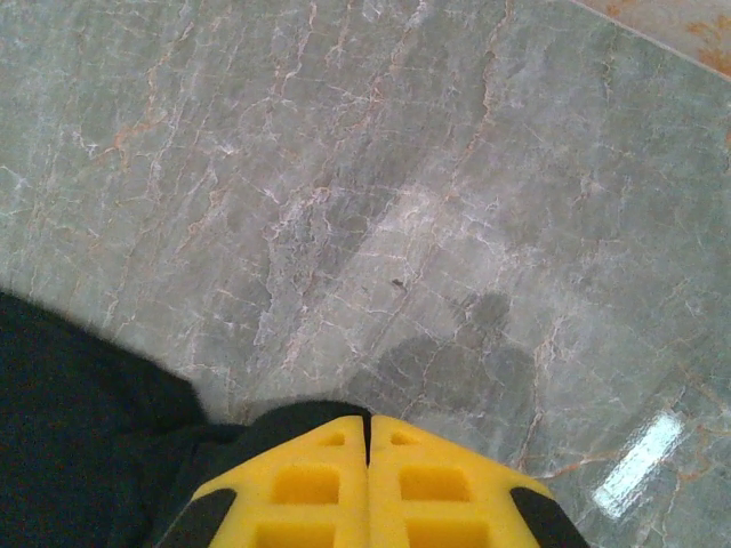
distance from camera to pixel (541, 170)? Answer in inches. 8.8 in
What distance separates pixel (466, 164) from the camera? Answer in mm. 233 mm
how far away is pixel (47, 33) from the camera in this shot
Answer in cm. 31.0 cm
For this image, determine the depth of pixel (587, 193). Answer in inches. 8.6 in
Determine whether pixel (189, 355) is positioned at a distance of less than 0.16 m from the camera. nope
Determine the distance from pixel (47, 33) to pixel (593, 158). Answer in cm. 36.6 cm
